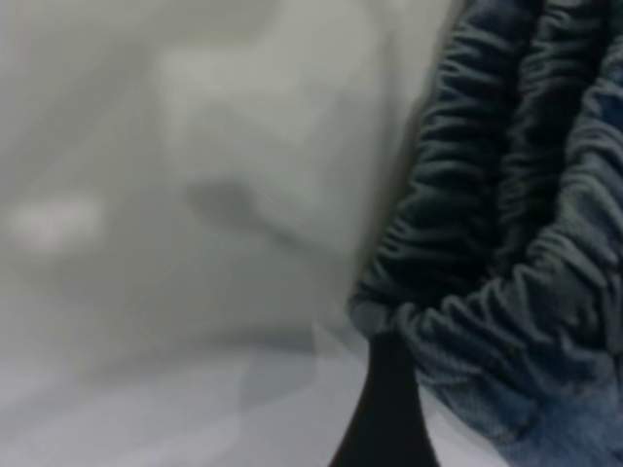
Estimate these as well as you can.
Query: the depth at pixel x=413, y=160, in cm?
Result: That's 16.0 centimetres.
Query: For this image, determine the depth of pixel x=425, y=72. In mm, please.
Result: I'd say 157 millimetres.
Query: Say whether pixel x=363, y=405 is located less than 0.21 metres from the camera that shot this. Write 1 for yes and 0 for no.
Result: 1
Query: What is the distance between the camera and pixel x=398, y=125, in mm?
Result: 156 millimetres or so.
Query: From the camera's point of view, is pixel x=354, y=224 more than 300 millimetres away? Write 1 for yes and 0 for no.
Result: 0
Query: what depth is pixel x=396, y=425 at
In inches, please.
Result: Roughly 3.6 inches from the viewpoint.
